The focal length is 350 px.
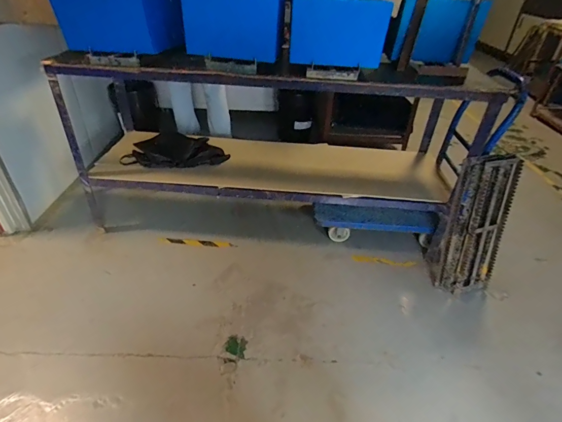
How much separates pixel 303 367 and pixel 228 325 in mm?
315

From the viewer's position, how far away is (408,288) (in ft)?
4.983

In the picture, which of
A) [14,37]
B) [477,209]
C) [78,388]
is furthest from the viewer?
[14,37]

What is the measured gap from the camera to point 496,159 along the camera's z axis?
4.513 ft

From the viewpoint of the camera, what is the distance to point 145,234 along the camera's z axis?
64.23 inches

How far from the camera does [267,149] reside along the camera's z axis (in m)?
2.074

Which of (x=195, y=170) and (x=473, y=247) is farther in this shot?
(x=195, y=170)

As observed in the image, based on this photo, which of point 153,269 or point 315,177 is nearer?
point 153,269

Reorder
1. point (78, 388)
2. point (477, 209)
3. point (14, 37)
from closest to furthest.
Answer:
1. point (78, 388)
2. point (477, 209)
3. point (14, 37)

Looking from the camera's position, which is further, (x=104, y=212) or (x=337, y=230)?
(x=104, y=212)

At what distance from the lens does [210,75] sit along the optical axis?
121.1 centimetres

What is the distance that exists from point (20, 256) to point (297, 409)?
138.2 centimetres

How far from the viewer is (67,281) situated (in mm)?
1457

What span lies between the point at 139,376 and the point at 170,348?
13.3 cm

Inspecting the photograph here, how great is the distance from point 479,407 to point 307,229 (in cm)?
114.3

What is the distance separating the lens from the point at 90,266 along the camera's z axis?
1.513 meters

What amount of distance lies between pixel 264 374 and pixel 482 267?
3.584ft

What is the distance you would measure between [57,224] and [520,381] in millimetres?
2101

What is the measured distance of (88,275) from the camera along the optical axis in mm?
1482

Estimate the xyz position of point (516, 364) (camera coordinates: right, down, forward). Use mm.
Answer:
(893, 585, 1311)

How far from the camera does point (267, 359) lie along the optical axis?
3.961ft

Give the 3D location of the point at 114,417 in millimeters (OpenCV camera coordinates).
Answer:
(-501, 624, 1041)

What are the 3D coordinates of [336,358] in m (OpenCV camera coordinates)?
(0.194, 0.521, 1.216)
